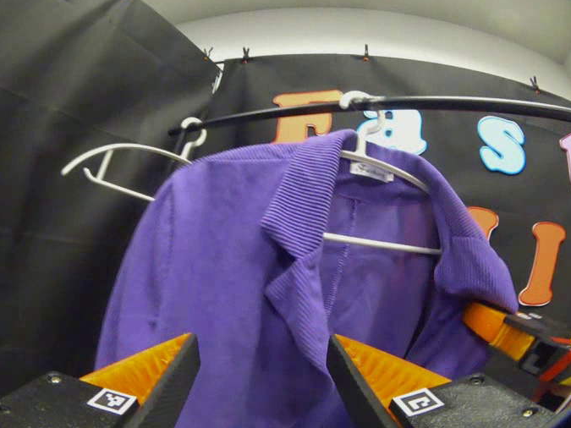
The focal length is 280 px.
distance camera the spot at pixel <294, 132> 36.4 inches.
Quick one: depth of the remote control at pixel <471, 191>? Remote control not found.
